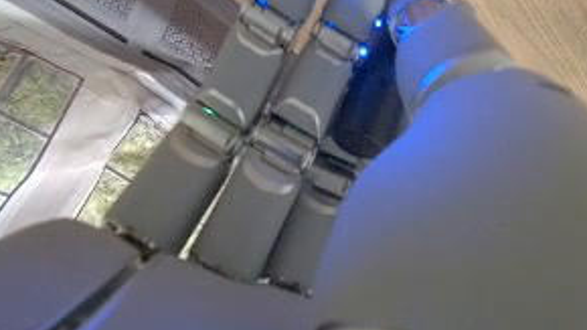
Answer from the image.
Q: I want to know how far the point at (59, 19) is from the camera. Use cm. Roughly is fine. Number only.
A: 51
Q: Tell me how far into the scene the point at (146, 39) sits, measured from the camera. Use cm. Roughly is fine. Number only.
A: 55
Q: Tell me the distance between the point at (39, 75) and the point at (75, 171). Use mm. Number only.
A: 96
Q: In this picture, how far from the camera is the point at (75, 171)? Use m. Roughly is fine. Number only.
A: 0.49
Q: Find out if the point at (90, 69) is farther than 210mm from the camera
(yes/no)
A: Yes.
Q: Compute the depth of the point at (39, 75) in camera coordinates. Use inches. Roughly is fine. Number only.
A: 19
